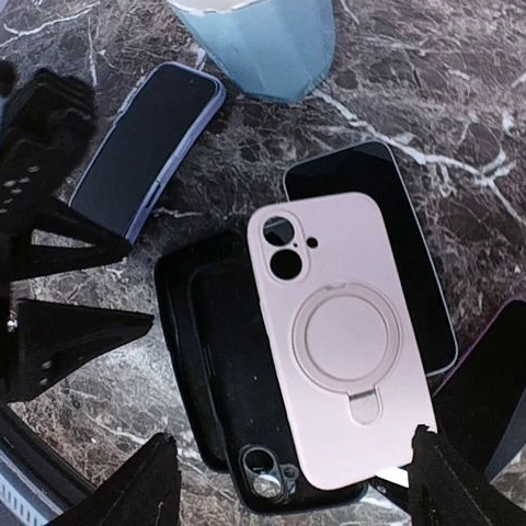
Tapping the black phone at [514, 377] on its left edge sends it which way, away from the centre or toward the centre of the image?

away from the centre

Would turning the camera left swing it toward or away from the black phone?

away from

